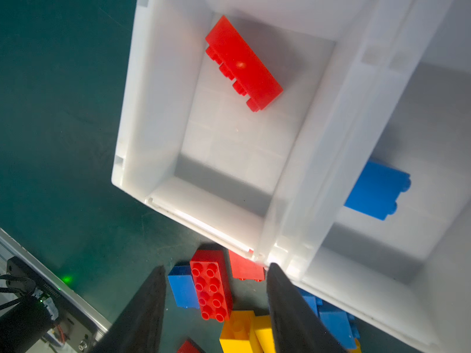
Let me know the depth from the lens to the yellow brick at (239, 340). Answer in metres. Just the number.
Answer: 0.195
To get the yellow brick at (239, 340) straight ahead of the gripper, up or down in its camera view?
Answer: down
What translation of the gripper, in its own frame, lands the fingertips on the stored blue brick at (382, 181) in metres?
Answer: right: 0.109 / up: 0.023 / forward: 0.044
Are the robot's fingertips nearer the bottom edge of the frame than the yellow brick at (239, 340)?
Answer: no
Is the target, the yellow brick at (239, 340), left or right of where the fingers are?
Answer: right
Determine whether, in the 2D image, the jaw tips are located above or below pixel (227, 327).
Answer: above
